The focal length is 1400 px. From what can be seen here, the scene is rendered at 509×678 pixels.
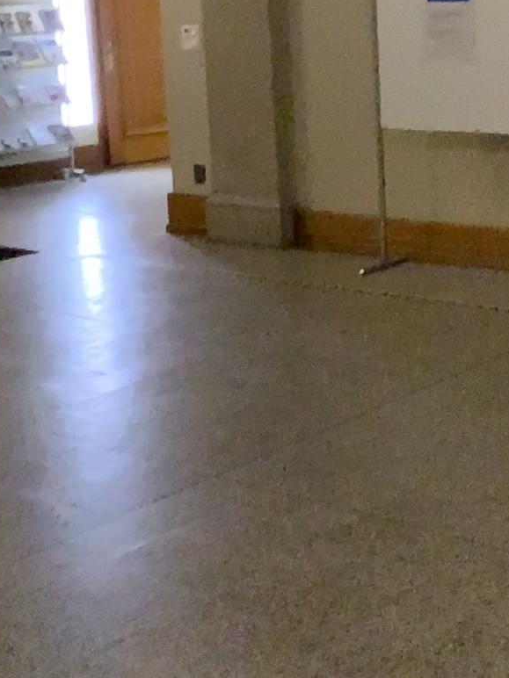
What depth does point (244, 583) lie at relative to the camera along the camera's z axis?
3.56 m

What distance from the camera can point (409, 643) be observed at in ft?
10.5

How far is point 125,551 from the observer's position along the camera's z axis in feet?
12.5

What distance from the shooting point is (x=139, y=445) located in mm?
4625
